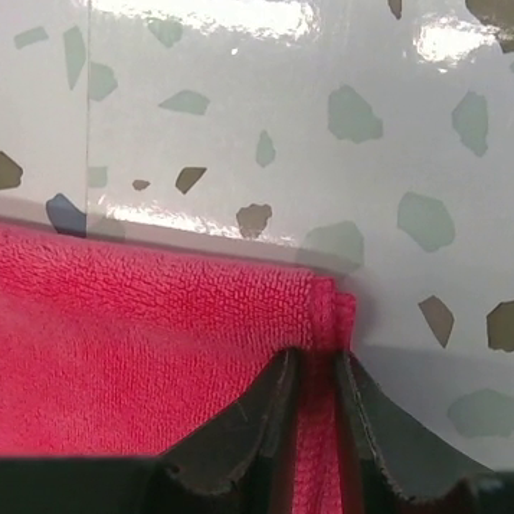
Would you need to slide right to line up with the pink towel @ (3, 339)?
no
